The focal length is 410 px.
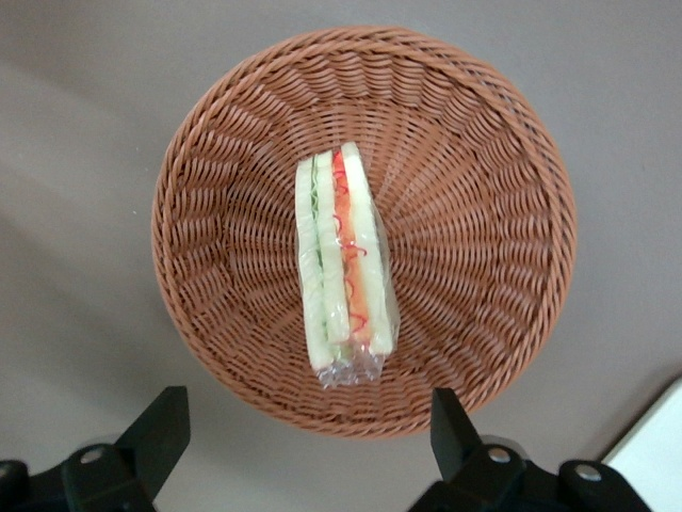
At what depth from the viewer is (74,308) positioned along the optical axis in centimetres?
38.0

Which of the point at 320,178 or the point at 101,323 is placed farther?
the point at 101,323

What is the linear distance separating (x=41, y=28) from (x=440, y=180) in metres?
0.326

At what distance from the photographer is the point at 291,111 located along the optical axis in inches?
11.98

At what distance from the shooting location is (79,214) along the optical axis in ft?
1.163

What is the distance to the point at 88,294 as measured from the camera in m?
0.375

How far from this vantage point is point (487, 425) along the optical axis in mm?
376

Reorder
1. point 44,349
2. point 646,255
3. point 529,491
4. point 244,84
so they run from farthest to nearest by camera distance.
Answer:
1. point 44,349
2. point 646,255
3. point 244,84
4. point 529,491

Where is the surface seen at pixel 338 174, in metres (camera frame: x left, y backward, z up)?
(0.004, -0.266, 0.056)

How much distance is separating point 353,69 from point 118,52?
18.8 cm

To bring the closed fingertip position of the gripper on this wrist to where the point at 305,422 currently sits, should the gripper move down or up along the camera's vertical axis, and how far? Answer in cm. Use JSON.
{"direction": "down", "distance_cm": 7.4}

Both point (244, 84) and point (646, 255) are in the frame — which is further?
point (646, 255)

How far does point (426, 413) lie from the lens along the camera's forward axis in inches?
12.34

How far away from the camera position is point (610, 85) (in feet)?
0.962

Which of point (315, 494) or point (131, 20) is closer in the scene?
point (131, 20)

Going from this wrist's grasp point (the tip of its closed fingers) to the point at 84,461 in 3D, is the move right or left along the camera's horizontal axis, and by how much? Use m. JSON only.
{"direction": "left", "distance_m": 0.051}

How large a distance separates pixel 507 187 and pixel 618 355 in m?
0.184

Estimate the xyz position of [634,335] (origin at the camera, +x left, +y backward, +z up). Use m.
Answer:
(-0.242, -0.342, -0.061)

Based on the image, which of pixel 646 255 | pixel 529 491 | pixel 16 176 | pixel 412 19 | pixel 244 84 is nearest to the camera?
pixel 529 491

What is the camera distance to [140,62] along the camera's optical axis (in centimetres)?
31.6

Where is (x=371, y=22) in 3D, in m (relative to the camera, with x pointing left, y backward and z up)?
(-0.020, -0.296, 0.172)

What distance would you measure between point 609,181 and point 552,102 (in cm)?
7.4

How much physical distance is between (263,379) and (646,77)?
36.0cm

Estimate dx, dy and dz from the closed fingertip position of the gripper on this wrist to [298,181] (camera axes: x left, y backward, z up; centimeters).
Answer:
(1.8, -11.4, 10.6)

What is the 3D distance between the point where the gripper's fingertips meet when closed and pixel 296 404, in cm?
18.0

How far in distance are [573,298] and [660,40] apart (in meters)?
0.192

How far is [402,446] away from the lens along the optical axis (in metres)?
0.390
